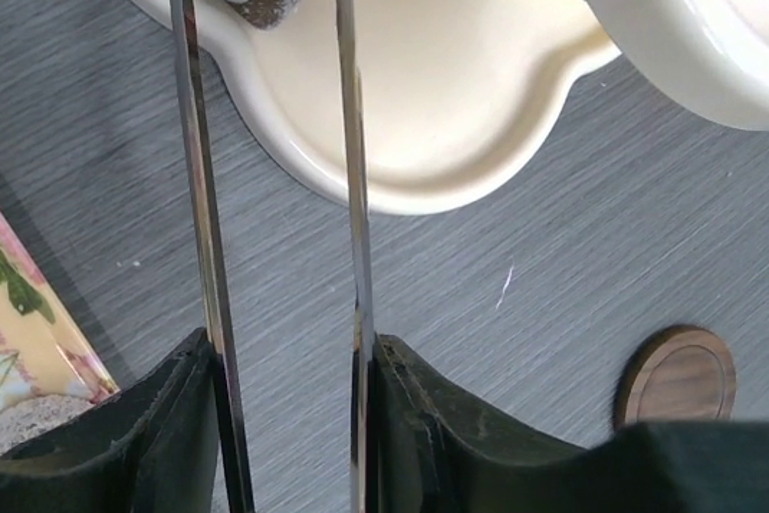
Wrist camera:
Which image half, right or left, should the arm drop a lid in so it is on the other side from the part of the wooden coaster seen at (680,377)? Answer: left
If the wooden coaster seen at (680,377) must end up exactly halfway across the photo, which way does it travel, right or left? Answer: left
